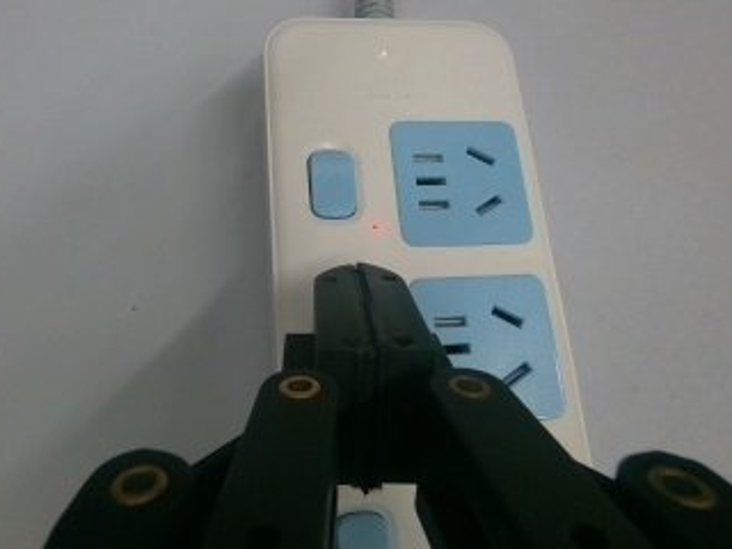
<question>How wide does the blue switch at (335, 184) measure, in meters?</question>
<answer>0.012 m</answer>
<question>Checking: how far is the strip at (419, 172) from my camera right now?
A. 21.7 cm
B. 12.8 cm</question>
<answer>B</answer>
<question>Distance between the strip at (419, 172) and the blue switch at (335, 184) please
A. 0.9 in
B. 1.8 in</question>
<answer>A</answer>
